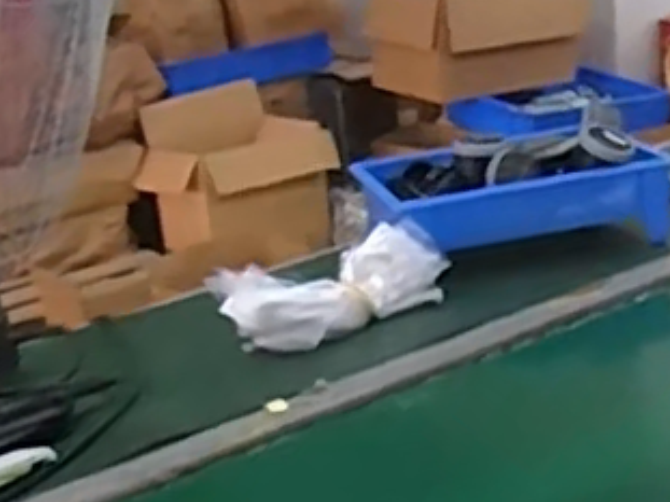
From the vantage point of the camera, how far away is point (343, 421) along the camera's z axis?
0.98 meters

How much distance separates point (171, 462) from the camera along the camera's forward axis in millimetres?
942

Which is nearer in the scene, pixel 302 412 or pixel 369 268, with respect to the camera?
pixel 302 412

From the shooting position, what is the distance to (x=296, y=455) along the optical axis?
0.94 m

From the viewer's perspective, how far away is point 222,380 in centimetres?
104.3

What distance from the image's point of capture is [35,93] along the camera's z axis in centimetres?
159.0

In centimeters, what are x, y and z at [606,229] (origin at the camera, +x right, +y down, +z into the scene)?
(28.5, -2.3, 128.5)

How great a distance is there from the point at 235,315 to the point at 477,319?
0.719 feet

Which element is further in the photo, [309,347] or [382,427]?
[309,347]

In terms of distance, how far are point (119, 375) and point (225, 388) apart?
0.10m

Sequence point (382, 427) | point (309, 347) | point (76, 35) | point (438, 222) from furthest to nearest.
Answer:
point (76, 35)
point (438, 222)
point (309, 347)
point (382, 427)

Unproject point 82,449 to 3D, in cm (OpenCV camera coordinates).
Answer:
(-19.5, 15.3, 95.9)

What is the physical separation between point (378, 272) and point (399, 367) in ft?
0.41

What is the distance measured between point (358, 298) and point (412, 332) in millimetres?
65

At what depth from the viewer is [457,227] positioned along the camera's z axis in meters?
1.23

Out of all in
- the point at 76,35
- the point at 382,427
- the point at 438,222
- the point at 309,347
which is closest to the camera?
the point at 382,427

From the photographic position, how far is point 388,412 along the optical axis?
3.258ft

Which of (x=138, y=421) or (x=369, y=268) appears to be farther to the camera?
(x=369, y=268)

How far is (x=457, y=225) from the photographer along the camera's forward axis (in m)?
1.23

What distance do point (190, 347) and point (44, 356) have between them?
143 mm

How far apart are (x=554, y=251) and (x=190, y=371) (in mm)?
421

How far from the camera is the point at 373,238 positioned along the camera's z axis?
1.16 m

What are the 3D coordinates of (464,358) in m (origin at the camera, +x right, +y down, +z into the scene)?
(0.111, 0.092, 1.055)
